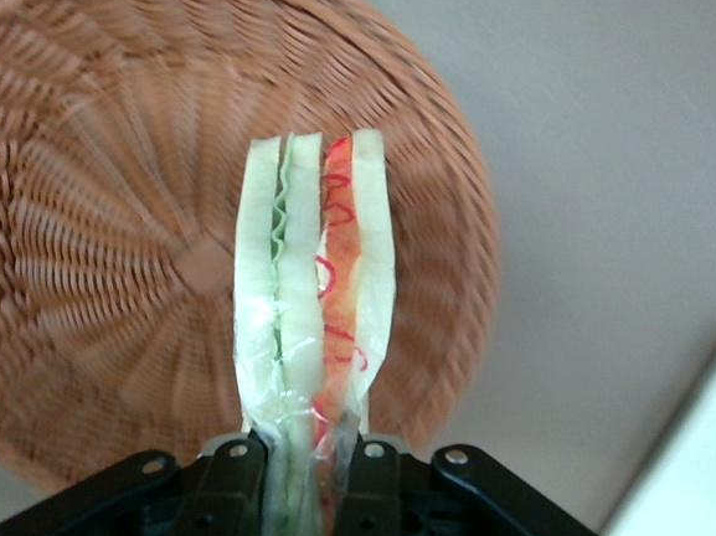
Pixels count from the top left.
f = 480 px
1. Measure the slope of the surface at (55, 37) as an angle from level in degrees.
52
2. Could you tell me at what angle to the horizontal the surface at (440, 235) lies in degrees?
54
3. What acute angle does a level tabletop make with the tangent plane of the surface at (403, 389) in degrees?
53
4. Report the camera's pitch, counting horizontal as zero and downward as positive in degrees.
73
